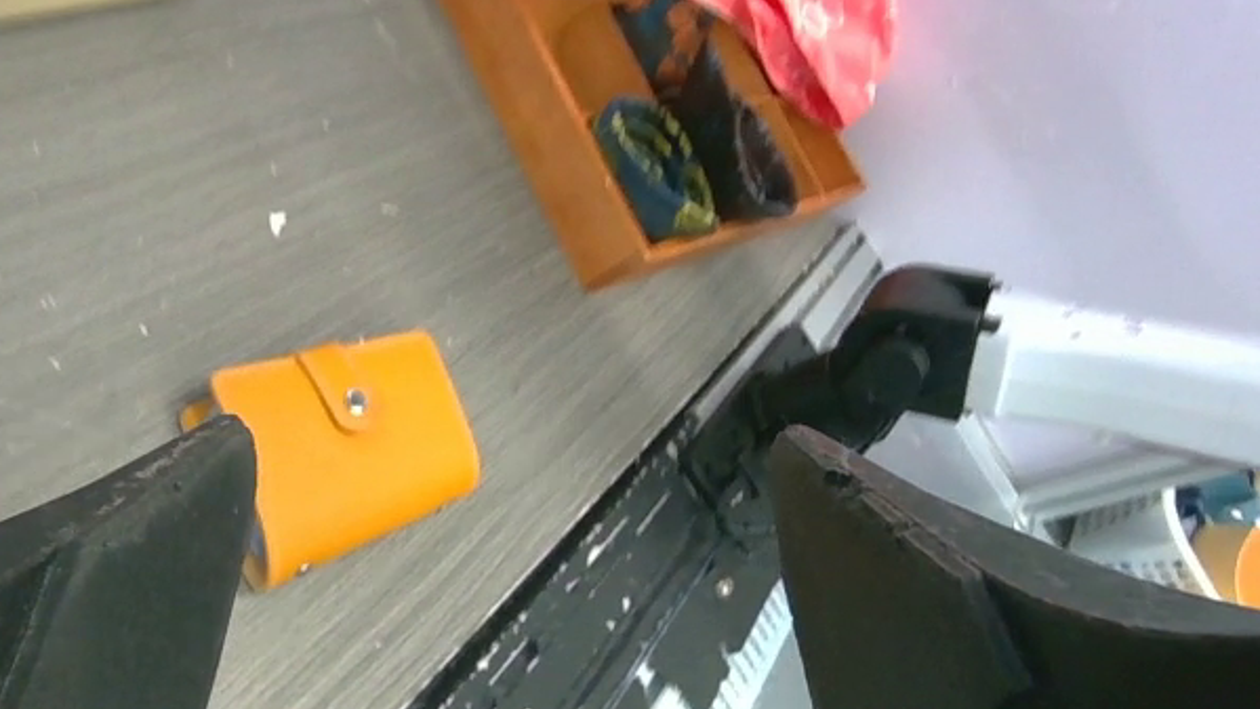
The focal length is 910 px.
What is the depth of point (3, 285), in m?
0.307
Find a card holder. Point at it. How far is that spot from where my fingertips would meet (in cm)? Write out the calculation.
Where the fingertips would meet: at (507, 435), depth ≈ 14.9 cm
Card holder: at (348, 447), depth ≈ 34.3 cm
Ahead = object depth - fingertip depth = 34.3 - 14.9 = 19.4 cm
Right of the fingertips ≈ -6.3 cm
Down from the fingertips ≈ 2.8 cm
Straight-line distance = √(ahead² + right² + down²) = √(19.4² + (-6.3)² + 2.8²) = 20.6 cm
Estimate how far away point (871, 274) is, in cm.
79.5
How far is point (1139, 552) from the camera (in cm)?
77.0
